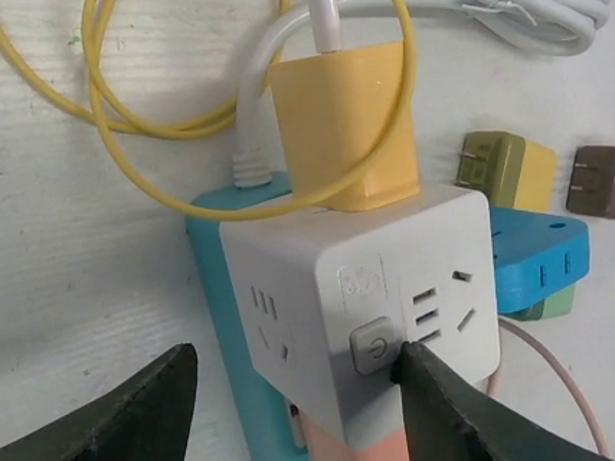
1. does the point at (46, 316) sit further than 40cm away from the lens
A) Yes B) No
B)
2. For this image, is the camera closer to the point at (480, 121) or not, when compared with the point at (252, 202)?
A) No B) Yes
A)
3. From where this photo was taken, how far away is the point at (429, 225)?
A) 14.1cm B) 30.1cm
A)
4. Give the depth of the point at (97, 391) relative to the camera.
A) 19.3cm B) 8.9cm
A)
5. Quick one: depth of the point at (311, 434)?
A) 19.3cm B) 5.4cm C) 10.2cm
A)
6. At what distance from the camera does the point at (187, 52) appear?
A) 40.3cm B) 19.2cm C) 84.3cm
B)
